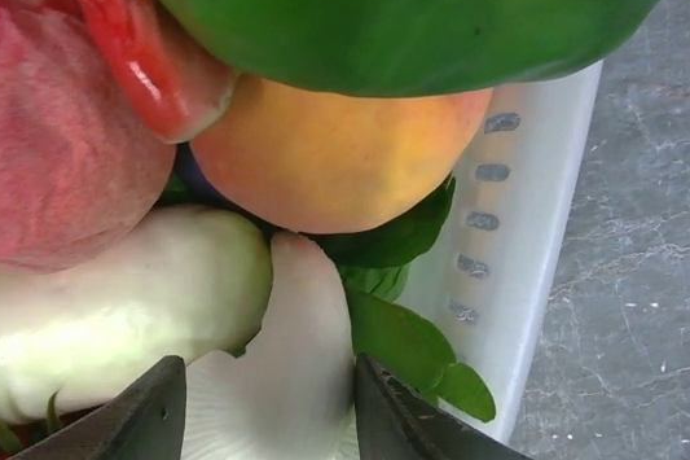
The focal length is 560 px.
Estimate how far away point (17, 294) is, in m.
0.161
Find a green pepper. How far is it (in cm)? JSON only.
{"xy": [382, 40], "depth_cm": 7.7}
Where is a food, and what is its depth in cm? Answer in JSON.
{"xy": [325, 161], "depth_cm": 12.2}
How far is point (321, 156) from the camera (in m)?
0.121
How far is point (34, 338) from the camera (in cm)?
16.0
